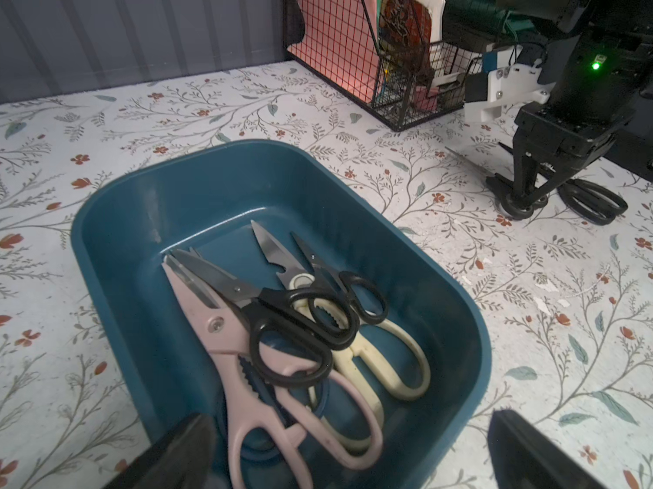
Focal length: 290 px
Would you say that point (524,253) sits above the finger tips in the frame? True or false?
True.
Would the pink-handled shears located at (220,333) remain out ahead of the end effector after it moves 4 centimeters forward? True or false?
True.
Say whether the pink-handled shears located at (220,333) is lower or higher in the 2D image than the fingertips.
Higher.
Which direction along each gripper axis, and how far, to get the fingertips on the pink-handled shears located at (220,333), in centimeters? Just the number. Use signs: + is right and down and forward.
-8, 4, 9
